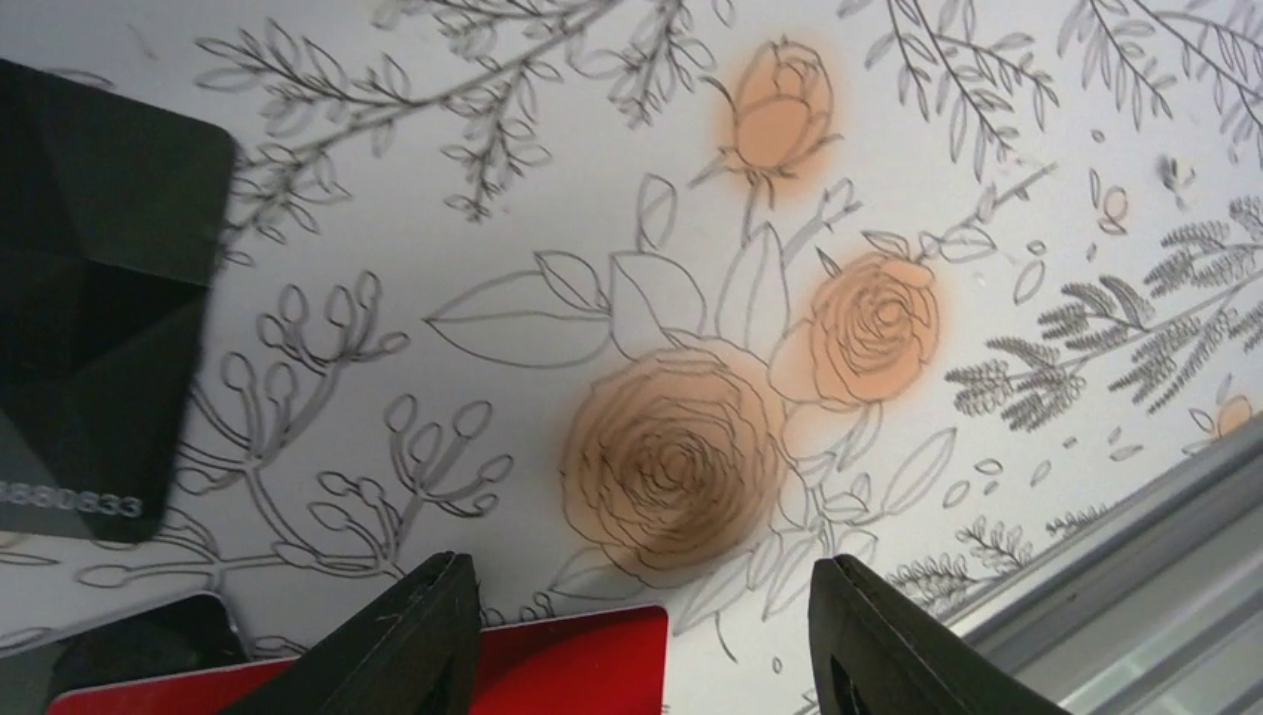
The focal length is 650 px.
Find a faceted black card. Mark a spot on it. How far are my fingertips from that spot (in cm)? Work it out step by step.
Where the fingertips would meet: pixel (646, 588), depth ≈ 9.5 cm
Faceted black card: pixel (96, 313), depth ≈ 7.5 cm
Ahead = object depth - fingertip depth = 7.5 - 9.5 = -2.0 cm
Right of the fingertips ≈ -6.6 cm
Down from the fingertips ≈ -3.9 cm
Total distance = √(ahead² + right² + down²) = √((-2.0)² + (-6.6)² + (-3.9)²) = 7.9 cm
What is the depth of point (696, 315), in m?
0.100
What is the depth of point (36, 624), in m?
0.081
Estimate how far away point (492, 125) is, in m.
0.085
